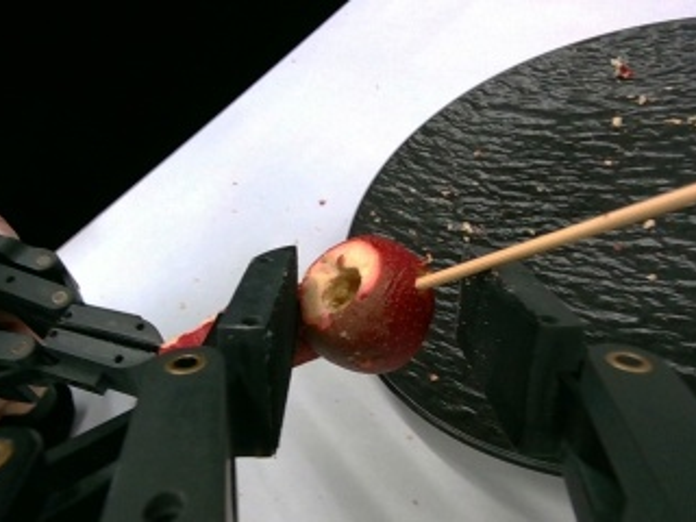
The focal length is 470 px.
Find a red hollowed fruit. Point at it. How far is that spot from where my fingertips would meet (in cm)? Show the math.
Where the fingertips would meet: pixel (380, 288), depth ≈ 11.2 cm
Red hollowed fruit: pixel (368, 309), depth ≈ 9.0 cm
Forward = object depth - fingertip depth = 9.0 - 11.2 = -2.2 cm
Right of the fingertips ≈ -0.4 cm
Down from the fingertips ≈ 0.3 cm
Straight-line distance = sqrt(forward^2 + right^2 + down^2) = sqrt((-2.2)^2 + (-0.4)^2 + 0.3^2) = 2.3 cm
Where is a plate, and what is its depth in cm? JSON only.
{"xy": [568, 138], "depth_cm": 21.4}
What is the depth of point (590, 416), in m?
0.062
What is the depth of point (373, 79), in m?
0.375
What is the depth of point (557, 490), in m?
0.140
